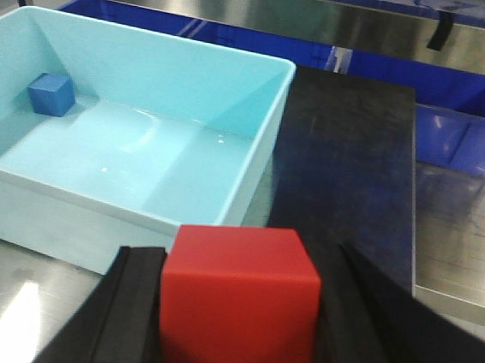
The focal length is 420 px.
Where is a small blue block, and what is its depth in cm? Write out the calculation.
Pixel: (50, 94)
Opposite edges: (50, 73), (50, 116)
Size in pixels = 116 - 73 = 43 px
Physical size ~ 5.0 cm
Depth = focal length * physical size / size in pixels = 420 * 5.0 / 43 = 48.8 cm
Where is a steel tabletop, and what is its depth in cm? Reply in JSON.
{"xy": [2, 309], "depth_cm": 31.4}
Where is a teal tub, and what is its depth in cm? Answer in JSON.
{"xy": [62, 216], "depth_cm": 29.3}
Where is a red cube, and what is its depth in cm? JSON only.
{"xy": [241, 288], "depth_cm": 9.1}
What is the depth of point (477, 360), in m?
0.066
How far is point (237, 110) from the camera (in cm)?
46.8
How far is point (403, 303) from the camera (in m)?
0.085
